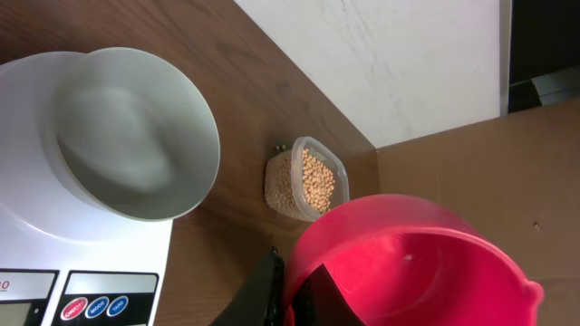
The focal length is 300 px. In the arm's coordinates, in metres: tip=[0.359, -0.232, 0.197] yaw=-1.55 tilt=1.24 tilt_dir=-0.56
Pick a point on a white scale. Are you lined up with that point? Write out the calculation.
White scale: at (83, 256)
Going straight down, the gripper lands at: (42, 283)
Offset right in the image: about 0.017 m
Offset up in the image: about 0.018 m
Image right, in the arm's axes = (cos(yaw), sin(yaw)) = (cos(-1.55), sin(-1.55)) = (0.021, -1.000)
Image up, in the arm's axes = (-sin(yaw), cos(yaw)) = (1.000, 0.021)
Move = offset right * image right + offset up * image up = 0.017 * (0.021, -1.000) + 0.018 * (1.000, 0.021) = (0.018, -0.017) m
Target = tip + move = (0.359, -0.232) + (0.018, -0.017) = (0.377, -0.249) m
Distance to move = sqrt(0.018^2 + (-0.017)^2) = 0.025 m
Lined up (within 0.02 m)? 0.025 >= 0.02, so no
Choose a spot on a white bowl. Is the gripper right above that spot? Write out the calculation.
White bowl: at (138, 139)
Going straight down, the gripper lands at: (42, 283)
Offset right in the image: about 0.021 m
Offset up in the image: about 0.109 m
Image right, in the arm's axes = (cos(yaw), sin(yaw)) = (cos(-1.55), sin(-1.55)) = (0.021, -1.000)
Image up, in the arm's axes = (-sin(yaw), cos(yaw)) = (1.000, 0.021)
Move = offset right * image right + offset up * image up = 0.021 * (0.021, -1.000) + 0.109 * (1.000, 0.021) = (0.109, -0.019) m
Target = tip + move = (0.359, -0.232) + (0.109, -0.019) = (0.468, -0.251) m
Distance to move = sqrt(0.109^2 + (-0.019)^2) = 0.111 m
Lined up (within 0.02 m)? 0.111 >= 0.02, so no
